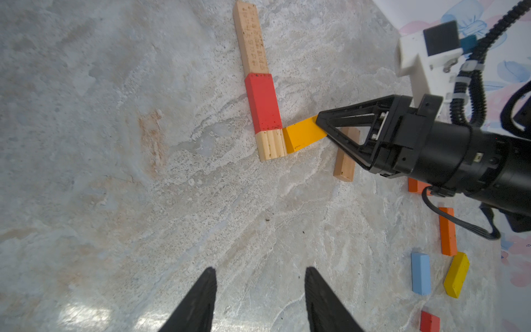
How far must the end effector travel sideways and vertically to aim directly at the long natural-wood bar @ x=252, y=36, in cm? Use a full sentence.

You point straight at the long natural-wood bar @ x=252, y=36 after moving 1.1 centimeters to the left and 11.7 centimeters up.

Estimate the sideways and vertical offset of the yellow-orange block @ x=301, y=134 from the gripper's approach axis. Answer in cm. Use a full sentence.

To line the gripper up with the yellow-orange block @ x=301, y=134 in its own frame, it should move 4.8 centimeters to the right and 2.1 centimeters up.

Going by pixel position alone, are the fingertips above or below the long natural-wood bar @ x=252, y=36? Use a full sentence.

In the picture, the fingertips are below the long natural-wood bar @ x=252, y=36.

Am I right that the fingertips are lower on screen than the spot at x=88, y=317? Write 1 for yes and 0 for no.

0.

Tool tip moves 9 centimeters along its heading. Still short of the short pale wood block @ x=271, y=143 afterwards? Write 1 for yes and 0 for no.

1

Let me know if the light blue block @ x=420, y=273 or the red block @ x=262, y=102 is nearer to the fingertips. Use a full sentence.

The jaws are nearer to one of the light blue block @ x=420, y=273 and the red block @ x=262, y=102, namely the red block.

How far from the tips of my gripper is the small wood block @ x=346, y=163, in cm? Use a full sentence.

The small wood block @ x=346, y=163 sits 21.0 centimeters from the gripper's fingertips.

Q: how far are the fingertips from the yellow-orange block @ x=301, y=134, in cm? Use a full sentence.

The yellow-orange block @ x=301, y=134 sits 16.4 centimeters from the gripper's fingertips.

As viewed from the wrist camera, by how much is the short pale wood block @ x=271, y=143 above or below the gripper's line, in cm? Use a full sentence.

In the gripper frame, the vertical correction needed to align with the short pale wood block @ x=271, y=143 is 1.9 centimeters up.

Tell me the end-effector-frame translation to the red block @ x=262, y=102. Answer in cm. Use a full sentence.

In the gripper's own frame, the offset from the fingertips to the red block @ x=262, y=102 is 0.1 centimeters to the right, 5.7 centimeters up and 15.0 centimeters forward.

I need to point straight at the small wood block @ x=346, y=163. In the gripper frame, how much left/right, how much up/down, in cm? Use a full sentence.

In the gripper's own frame, pointing the fingers straight at the small wood block @ x=346, y=163 calls for a shift of 11.9 centimeters to the right and 2.3 centimeters down.

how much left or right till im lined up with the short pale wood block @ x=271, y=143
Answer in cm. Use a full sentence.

Centering the tool tip on the short pale wood block @ x=271, y=143 calls for a sideways translation of 1.1 centimeters to the right.

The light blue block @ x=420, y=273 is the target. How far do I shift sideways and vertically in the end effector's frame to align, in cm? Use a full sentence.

The in-plane displacement from the gripper axis to the light blue block @ x=420, y=273 amounts to 27.3 centimeters to the right and 20.5 centimeters down.

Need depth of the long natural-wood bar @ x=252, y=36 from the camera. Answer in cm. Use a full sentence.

The long natural-wood bar @ x=252, y=36 appears at a camera distance of 20.6 centimeters.

